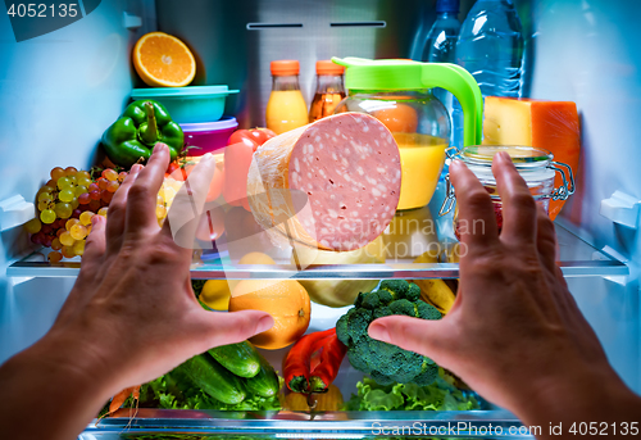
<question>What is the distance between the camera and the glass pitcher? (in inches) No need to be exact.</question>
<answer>26 in</answer>
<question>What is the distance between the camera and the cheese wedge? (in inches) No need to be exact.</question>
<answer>25 in</answer>
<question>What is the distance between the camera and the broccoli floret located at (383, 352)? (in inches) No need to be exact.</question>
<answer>25 in</answer>
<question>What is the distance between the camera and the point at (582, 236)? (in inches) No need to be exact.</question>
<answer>26 in</answer>
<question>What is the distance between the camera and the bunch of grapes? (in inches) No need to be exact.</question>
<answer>24 in</answer>
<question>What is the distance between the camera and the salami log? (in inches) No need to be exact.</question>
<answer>22 in</answer>
